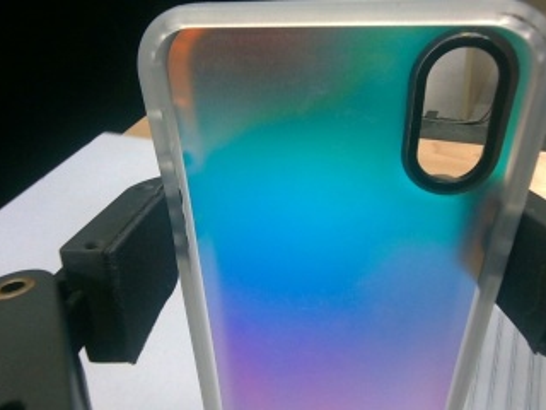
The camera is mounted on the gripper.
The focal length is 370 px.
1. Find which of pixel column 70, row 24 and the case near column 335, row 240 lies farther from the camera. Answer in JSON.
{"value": "pixel column 70, row 24"}
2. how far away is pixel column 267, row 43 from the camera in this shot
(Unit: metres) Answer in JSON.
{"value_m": 0.069}
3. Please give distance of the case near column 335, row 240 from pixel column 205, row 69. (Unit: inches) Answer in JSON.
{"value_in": 1.8}
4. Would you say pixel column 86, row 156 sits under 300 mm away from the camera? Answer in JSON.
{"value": false}
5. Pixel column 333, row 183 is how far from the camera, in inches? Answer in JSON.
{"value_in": 3.1}
